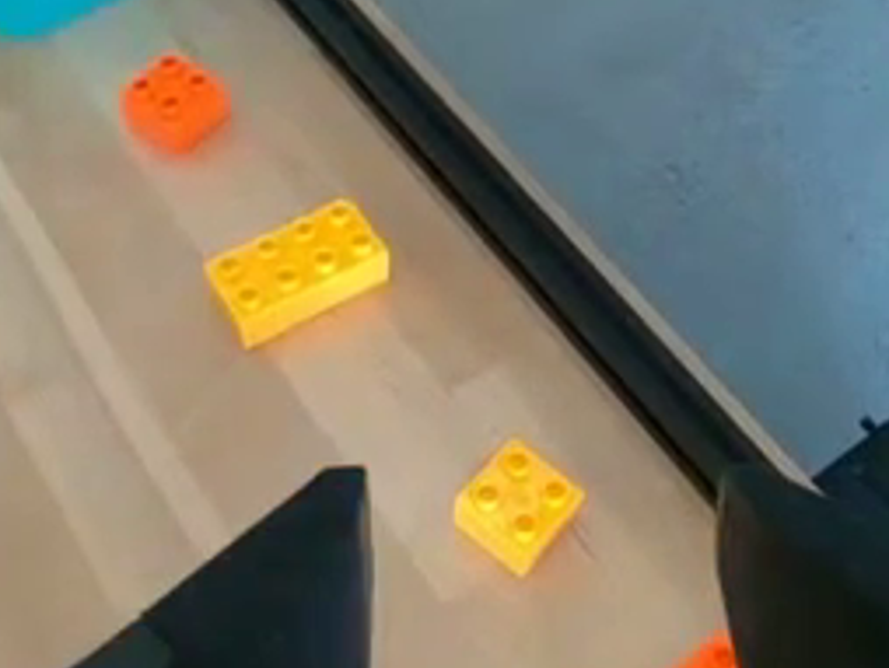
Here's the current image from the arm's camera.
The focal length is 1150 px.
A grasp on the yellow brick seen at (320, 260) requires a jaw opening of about 37 mm.
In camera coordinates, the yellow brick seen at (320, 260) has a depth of 443 mm.
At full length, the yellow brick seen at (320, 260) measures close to 64 mm.
